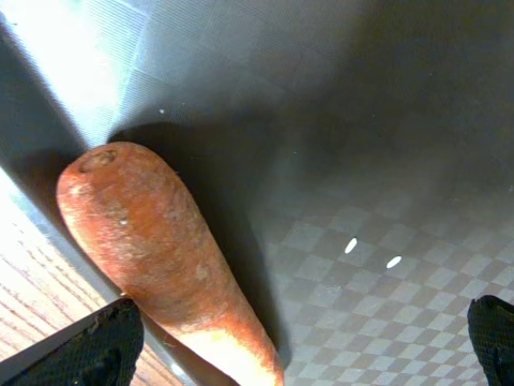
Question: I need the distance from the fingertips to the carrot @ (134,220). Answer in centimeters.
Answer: 5

